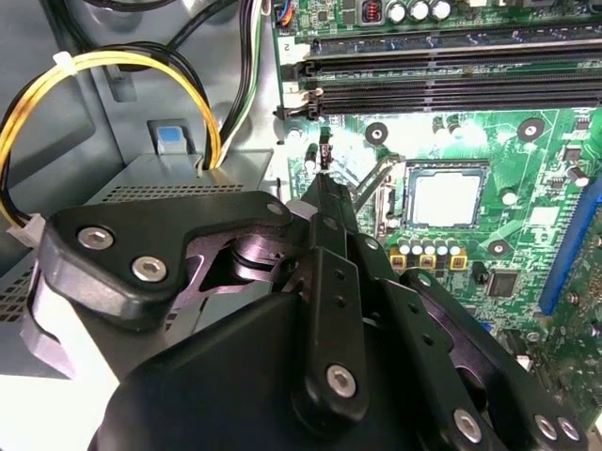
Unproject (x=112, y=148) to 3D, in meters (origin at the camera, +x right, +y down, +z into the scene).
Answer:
(-0.116, -0.046, 0.228)

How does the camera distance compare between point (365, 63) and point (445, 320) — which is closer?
point (445, 320)

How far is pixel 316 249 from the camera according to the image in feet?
0.335

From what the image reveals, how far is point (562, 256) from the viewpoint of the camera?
0.216 m

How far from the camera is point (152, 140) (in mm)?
226

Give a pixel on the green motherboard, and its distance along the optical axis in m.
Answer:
[536, 236], 0.217 m

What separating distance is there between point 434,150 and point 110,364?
179mm

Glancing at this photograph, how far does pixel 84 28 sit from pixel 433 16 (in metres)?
0.174

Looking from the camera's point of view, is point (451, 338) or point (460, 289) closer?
point (451, 338)

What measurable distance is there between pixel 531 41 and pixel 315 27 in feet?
0.290

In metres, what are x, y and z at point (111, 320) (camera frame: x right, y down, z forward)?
(-0.035, 0.018, 0.068)

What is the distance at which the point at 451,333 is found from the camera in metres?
0.104

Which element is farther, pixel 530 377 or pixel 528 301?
pixel 528 301

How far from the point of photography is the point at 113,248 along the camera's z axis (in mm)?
71

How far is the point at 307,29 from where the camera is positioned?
0.171 meters

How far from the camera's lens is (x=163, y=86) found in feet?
0.674

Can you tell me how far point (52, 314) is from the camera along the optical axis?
7.3 cm

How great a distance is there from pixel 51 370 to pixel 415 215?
182 mm
